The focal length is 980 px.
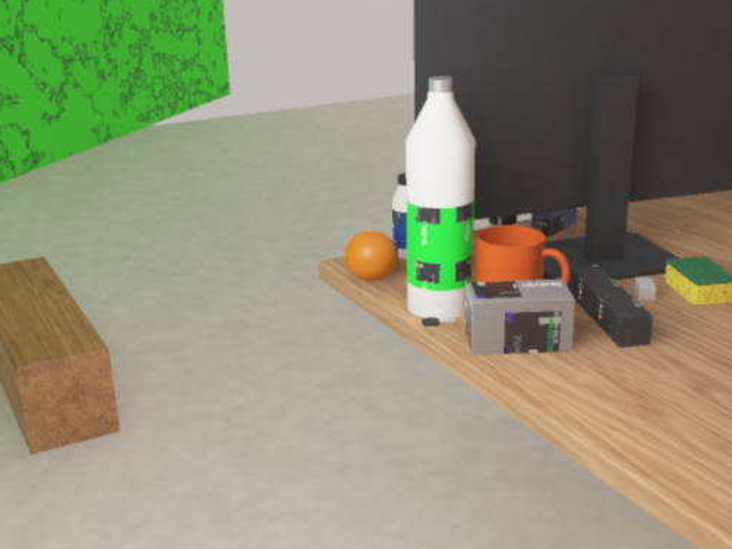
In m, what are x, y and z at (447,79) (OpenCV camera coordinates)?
(0.101, -0.242, 1.225)

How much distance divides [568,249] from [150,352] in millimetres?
1669

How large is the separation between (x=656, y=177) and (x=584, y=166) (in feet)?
0.412

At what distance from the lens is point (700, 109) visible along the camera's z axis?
1.456m

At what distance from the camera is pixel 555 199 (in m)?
1.438

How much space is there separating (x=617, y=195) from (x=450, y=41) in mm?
344

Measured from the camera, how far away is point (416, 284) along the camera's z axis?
4.280ft

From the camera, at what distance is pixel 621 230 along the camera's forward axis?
1.458 m

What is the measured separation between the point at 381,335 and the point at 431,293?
164.8cm

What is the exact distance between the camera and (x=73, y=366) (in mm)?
2328

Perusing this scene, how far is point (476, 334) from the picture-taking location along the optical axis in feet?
3.904

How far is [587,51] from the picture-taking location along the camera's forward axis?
137.3 centimetres

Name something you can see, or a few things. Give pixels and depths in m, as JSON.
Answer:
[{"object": "bottle", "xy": [439, 207], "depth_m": 1.250}, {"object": "monitor", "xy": [609, 78], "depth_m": 1.385}, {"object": "box", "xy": [518, 316], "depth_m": 1.184}, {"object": "sponge", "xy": [701, 280], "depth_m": 1.319}]

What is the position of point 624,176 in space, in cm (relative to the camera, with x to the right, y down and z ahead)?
(37.7, -14.3, 142.7)

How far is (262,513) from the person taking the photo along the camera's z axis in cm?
209.9
